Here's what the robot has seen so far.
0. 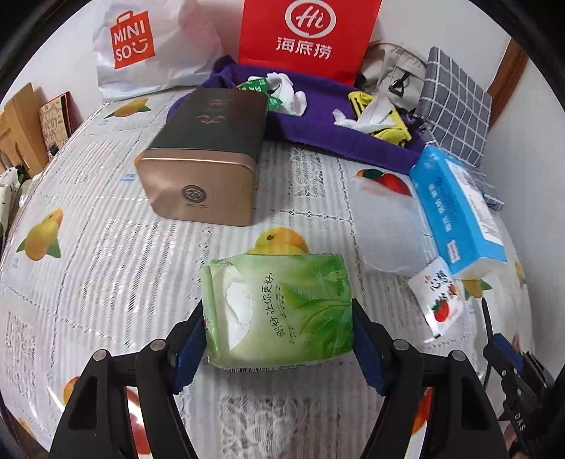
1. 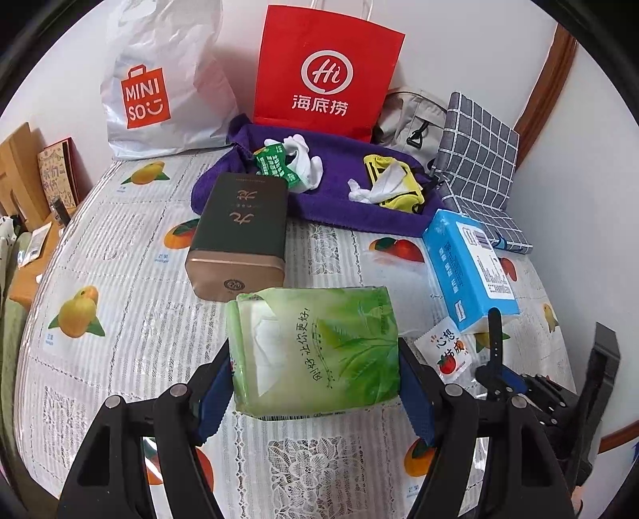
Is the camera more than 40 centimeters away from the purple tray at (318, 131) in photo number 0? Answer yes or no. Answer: no
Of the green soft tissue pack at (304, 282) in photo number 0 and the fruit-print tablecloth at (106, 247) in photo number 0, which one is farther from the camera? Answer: fruit-print tablecloth
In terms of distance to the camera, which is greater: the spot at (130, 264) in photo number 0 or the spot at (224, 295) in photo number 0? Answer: spot at (130, 264) in photo number 0
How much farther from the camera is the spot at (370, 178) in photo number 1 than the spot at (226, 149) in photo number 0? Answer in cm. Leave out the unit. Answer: 22.4
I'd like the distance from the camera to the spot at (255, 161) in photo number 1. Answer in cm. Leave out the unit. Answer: 32.5
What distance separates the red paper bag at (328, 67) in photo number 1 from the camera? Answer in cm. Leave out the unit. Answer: 29.0
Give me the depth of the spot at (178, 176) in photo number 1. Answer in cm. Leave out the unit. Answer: 30.6
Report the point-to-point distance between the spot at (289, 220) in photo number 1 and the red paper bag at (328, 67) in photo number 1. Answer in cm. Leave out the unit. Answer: 27.5
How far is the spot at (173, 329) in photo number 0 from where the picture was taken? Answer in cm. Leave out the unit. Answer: 8.3
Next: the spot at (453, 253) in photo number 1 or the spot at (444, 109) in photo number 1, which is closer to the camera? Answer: spot at (453, 253) in photo number 1
